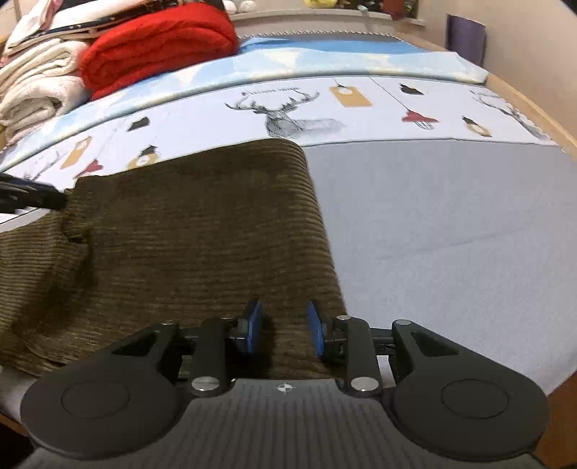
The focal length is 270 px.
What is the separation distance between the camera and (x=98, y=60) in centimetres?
57.9

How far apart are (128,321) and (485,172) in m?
0.461

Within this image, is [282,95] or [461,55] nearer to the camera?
[282,95]

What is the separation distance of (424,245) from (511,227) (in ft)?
0.459

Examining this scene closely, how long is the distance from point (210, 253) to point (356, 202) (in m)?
0.162

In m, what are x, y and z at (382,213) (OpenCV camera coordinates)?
(0.101, -0.029, 0.269)

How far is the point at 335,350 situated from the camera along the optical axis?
88 mm

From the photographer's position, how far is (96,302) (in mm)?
183

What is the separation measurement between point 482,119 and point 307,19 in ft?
3.441

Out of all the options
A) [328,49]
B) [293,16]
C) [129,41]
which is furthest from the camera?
[293,16]

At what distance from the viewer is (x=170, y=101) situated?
54.8 cm

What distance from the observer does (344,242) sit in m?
0.249

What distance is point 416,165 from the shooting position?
0.319 meters

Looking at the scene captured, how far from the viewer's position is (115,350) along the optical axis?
66 millimetres

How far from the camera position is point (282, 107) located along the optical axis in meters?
0.446

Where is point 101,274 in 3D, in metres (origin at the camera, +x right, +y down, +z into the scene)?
(-0.164, 0.029, 0.198)

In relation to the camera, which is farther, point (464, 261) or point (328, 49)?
point (328, 49)

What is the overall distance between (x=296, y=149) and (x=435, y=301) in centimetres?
19.3

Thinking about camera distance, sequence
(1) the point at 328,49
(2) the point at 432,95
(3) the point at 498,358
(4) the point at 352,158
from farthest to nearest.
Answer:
1. (1) the point at 328,49
2. (2) the point at 432,95
3. (4) the point at 352,158
4. (3) the point at 498,358

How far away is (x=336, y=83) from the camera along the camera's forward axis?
52.0 centimetres

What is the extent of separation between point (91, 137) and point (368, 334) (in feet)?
2.285

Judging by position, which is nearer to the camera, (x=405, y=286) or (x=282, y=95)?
(x=405, y=286)

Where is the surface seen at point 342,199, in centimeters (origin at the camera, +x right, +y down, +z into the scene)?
(6.1, -4.6, 28.6)
